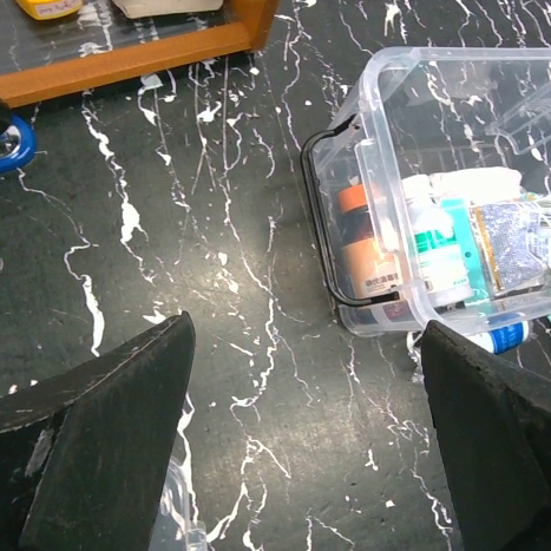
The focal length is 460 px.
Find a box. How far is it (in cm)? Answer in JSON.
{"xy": [539, 113], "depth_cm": 38.8}
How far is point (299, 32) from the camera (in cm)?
38.2
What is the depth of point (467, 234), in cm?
36.6
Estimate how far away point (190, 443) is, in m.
0.30
